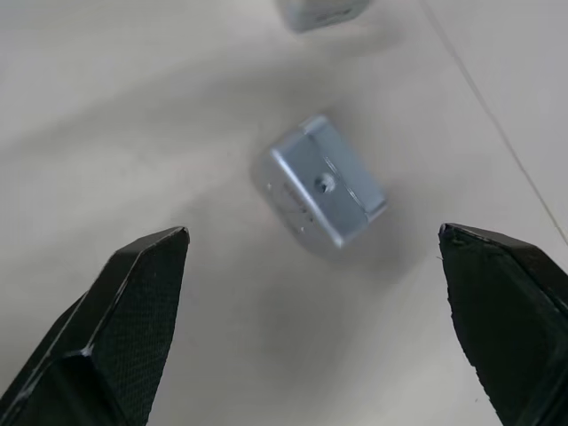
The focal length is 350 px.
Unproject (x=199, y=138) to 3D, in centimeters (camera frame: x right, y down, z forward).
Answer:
(-3.2, -3.0, 13.9)

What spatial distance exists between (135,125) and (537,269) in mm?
131

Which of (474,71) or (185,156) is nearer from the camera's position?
(185,156)

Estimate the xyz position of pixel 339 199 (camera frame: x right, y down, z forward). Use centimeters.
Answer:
(2.0, -0.4, 11.7)

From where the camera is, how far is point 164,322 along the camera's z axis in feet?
0.266

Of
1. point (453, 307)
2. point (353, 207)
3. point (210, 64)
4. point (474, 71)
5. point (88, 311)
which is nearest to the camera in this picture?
point (88, 311)

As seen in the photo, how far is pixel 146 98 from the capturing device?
0.443ft

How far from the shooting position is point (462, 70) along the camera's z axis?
19.1 cm

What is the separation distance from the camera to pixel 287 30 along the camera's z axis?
0.521 feet

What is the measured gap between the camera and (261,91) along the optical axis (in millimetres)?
150

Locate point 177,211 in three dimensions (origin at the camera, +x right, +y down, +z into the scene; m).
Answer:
(-0.038, 0.000, 0.131)

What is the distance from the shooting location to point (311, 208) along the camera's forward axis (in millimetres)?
117

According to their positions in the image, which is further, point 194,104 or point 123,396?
point 194,104

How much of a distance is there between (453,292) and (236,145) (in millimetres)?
94

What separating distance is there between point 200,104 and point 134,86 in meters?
0.025

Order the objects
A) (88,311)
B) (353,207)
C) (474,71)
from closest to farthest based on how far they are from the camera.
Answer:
(88,311)
(353,207)
(474,71)

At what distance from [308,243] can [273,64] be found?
0.080 metres

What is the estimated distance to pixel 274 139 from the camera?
0.483 feet

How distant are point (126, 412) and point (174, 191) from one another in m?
0.083

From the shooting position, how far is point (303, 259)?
136mm

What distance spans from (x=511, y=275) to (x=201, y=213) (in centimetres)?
10.0

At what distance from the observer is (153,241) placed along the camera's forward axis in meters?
0.080

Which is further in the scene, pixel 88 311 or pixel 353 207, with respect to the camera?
pixel 353 207
